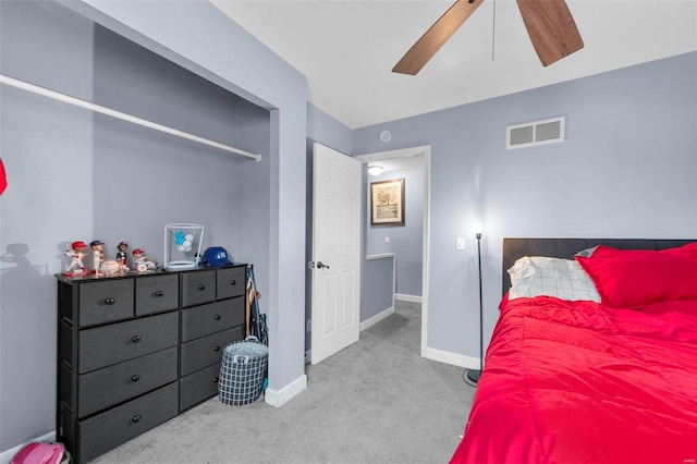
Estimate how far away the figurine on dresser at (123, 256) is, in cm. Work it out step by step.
Endpoints: (123, 241), (123, 271)
Physical size ≈ 19.6 cm
Size in the image = 271 - 241 = 30 px
Focal length ≈ 290 px
Distance from the camera = focal length × physical size / size in the image = 290 × 19.6 / 30 = 189.5 cm
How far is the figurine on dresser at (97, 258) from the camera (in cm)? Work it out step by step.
Endpoints: (97, 240), (97, 273)
Physical size ≈ 19.9 cm
Size in the image = 273 - 240 = 33 px
Distance from the camera = focal length × physical size / size in the image = 290 × 19.9 / 33 = 174.9 cm
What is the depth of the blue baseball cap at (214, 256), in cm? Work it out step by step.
Endpoints: (201, 259), (231, 259)
Physical size ≈ 24.7 cm
Size in the image = 231 - 201 = 30 px
Distance from the camera = focal length × physical size / size in the image = 290 × 24.7 / 30 = 238.8 cm
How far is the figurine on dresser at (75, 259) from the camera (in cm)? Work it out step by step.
Endpoints: (76, 240), (75, 273)
Physical size ≈ 19.0 cm
Size in the image = √((76 - 75)² + (273 - 240)²) = 33 px
Distance from the camera = focal length × physical size / size in the image = 290 × 19.0 / 33 = 167.0 cm
